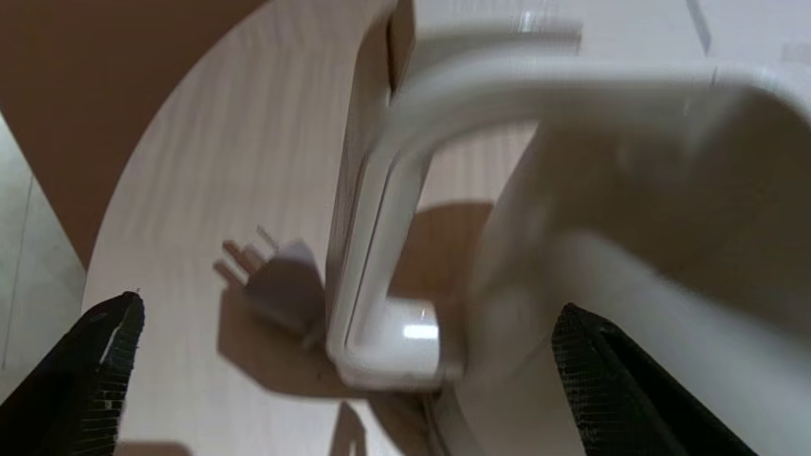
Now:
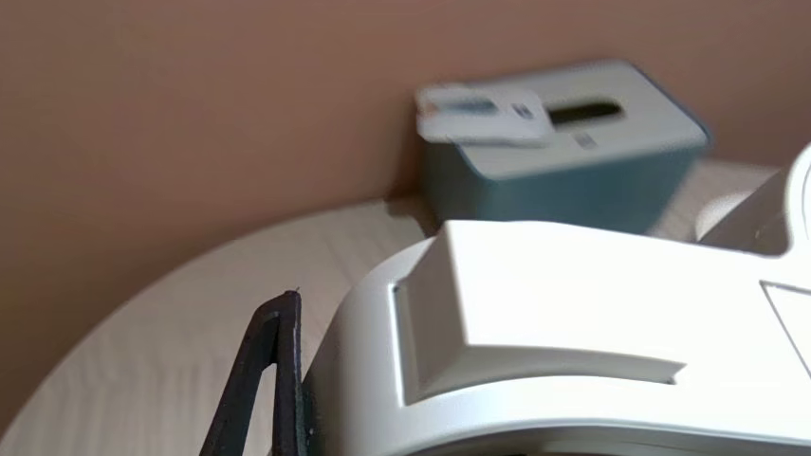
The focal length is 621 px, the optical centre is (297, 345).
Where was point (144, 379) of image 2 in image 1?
[352, 51]
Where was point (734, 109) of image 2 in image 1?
out of view
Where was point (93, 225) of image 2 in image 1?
out of view
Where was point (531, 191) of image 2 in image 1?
out of view
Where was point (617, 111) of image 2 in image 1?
out of view
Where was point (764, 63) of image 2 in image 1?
out of view
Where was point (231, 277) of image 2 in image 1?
out of view
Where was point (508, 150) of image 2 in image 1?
out of view
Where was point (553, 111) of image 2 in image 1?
out of view
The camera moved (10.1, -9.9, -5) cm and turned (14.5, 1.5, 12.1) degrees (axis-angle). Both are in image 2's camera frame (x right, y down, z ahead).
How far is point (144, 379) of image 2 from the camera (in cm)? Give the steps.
Match in image 1: (352, 51)
Lens distortion: small
With the camera's turn undone = (352, 51) rotated by (-14.5, -1.5, -12.1) degrees = (290, 223)
Disparity in y = 223 − 379 = -156 px
Pixels from centre = 223 − 345 = -122 px
Depth = (focal length × move down − pixels from centre × move ahead) ÷ disparity = (621 × (-9.9) − (-122) × (-5)) ÷ (-156) = (-6147.9 − 610) ÷ (-156) = -6757.9 ÷ (-156) = 43.3 cm
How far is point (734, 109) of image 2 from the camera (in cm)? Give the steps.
Match in image 1: out of view, so can't triangulate
Depth by eye ≈ 56.5 cm
